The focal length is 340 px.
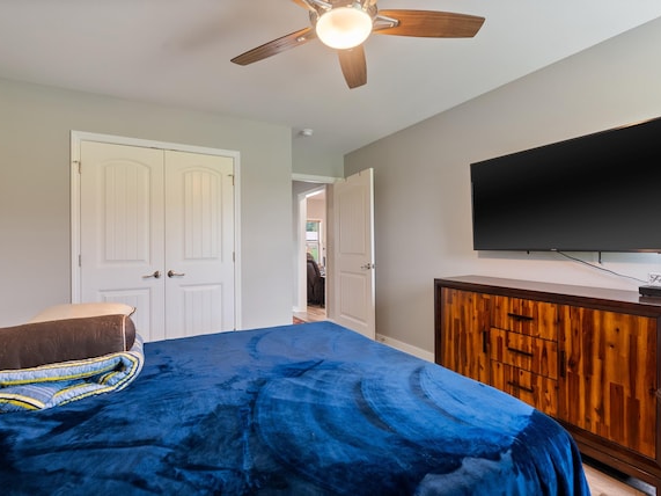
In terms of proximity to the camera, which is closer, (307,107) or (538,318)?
(538,318)

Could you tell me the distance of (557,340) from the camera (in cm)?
200

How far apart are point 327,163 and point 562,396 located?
367 cm

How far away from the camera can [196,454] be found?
2.59 ft

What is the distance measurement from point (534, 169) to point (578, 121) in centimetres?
40

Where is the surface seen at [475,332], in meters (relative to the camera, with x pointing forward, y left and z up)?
(2.46, -1.03, -0.60)

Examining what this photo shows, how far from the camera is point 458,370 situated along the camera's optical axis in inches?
102

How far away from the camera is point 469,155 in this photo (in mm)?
3101

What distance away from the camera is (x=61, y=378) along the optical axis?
106 cm

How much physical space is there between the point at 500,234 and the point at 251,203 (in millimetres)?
2335

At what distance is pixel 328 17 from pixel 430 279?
2.62m

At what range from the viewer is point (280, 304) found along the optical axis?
12.1 ft

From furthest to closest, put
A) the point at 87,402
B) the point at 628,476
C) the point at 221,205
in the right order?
the point at 221,205, the point at 628,476, the point at 87,402

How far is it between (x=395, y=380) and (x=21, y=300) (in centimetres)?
297

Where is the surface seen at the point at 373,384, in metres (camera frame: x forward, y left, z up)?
(1.18, -0.15, -0.47)

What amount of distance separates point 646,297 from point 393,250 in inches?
93.2

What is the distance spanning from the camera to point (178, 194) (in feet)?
10.5

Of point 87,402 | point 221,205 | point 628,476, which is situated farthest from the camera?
point 221,205

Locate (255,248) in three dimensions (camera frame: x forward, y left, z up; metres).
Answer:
(3.56, 0.79, 0.00)

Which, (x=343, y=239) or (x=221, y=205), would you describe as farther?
(x=343, y=239)

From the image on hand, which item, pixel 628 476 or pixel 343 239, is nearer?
pixel 628 476

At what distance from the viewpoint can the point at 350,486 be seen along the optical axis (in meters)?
0.70

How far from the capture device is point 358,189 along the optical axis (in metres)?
4.11
